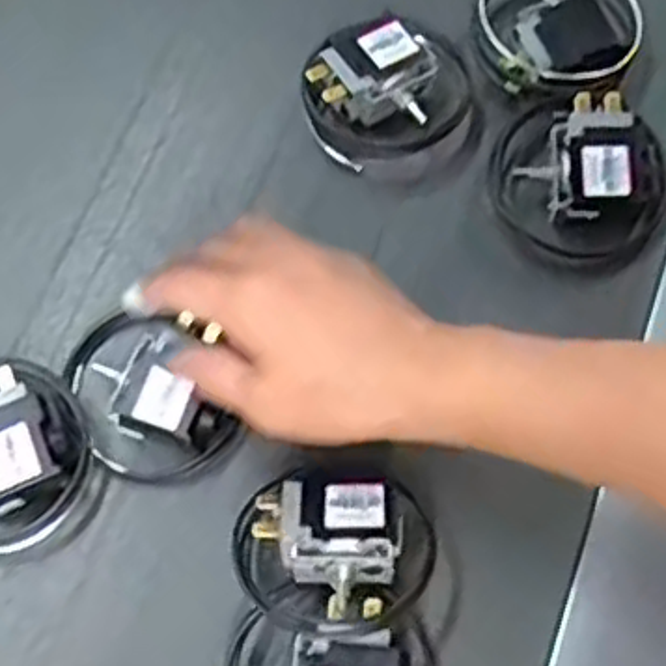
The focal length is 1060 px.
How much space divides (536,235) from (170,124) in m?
0.188

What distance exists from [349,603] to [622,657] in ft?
0.357

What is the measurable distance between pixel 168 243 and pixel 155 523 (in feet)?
0.439

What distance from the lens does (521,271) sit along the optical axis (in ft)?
1.619

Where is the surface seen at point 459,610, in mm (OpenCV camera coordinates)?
(52, 114, 428)

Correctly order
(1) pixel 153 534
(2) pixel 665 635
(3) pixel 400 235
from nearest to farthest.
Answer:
(2) pixel 665 635, (1) pixel 153 534, (3) pixel 400 235

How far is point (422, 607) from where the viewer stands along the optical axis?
0.434 metres

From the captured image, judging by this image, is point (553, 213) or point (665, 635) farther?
point (553, 213)

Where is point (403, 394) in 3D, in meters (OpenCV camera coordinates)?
(0.025, 0.022, 0.375)

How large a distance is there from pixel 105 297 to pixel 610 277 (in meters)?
0.234

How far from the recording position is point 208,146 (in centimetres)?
52.4

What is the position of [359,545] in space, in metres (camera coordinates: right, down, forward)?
(0.010, 0.083, 0.412)

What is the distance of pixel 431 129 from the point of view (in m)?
0.516

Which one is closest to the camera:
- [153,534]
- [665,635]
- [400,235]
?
[665,635]

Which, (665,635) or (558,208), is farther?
(558,208)

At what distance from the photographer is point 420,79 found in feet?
1.679

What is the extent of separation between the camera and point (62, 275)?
1.648 ft

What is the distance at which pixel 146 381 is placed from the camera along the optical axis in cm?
44.9

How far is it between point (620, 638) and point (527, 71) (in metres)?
0.264

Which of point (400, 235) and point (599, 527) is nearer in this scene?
point (599, 527)

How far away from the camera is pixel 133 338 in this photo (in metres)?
0.468

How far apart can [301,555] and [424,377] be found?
95mm

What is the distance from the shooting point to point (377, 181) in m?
0.515
